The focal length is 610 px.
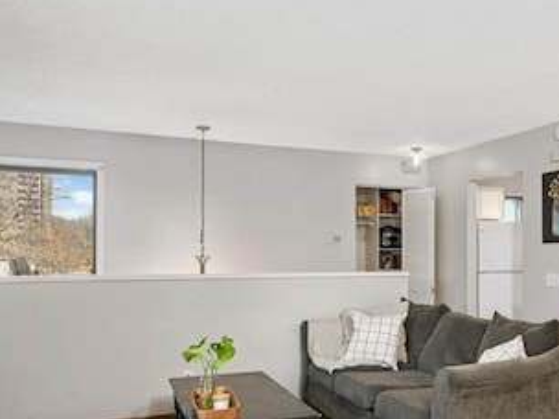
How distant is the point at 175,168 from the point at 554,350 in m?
4.20

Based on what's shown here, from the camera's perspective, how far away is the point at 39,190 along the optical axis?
19.7ft

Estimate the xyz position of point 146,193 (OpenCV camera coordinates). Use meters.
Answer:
(-1.23, -0.13, 6.14)

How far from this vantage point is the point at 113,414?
4597 mm

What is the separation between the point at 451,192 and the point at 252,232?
86.7 inches

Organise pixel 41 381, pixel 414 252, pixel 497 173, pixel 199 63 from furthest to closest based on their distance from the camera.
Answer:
pixel 414 252
pixel 497 173
pixel 41 381
pixel 199 63

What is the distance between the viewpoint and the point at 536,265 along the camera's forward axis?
4.97 meters

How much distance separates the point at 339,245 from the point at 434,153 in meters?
1.48

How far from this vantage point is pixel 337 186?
677cm

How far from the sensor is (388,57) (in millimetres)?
3462

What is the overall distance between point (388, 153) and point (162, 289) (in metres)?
3.14

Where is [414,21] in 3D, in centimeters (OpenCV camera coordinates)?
(65, -90, 290)

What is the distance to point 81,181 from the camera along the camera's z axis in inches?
240

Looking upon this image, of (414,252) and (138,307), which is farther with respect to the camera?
(414,252)

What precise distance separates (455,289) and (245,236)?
2352mm

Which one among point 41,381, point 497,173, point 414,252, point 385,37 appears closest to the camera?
point 385,37

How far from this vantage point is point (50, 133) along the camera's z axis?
19.4ft

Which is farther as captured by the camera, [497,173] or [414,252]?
[414,252]

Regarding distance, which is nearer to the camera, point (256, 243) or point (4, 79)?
point (4, 79)

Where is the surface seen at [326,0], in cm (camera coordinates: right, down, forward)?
(22, -91, 275)

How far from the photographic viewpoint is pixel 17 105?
514cm

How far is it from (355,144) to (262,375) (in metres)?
2.87

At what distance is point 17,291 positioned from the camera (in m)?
4.50
